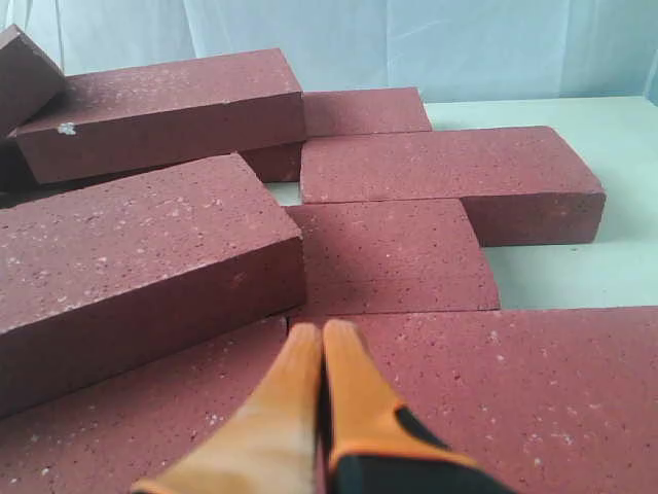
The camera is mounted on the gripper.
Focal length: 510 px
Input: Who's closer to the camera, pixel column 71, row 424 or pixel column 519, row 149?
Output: Pixel column 71, row 424.
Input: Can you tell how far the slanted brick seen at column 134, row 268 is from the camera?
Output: 25.6 cm.
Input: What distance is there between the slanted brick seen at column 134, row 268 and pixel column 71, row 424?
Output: 7.8 cm.
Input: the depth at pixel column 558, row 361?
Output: 25.7 cm.
